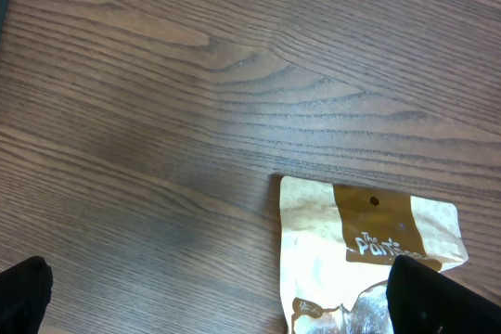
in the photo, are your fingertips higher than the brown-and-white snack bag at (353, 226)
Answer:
No.
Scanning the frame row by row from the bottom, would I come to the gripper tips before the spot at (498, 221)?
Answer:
Yes.
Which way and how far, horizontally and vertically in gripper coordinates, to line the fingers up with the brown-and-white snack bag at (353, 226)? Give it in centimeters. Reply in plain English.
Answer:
Go 11.4 cm right and 7.6 cm down.
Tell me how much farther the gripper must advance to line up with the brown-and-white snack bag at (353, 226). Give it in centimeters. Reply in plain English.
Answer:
12.4 cm from the fingertips.
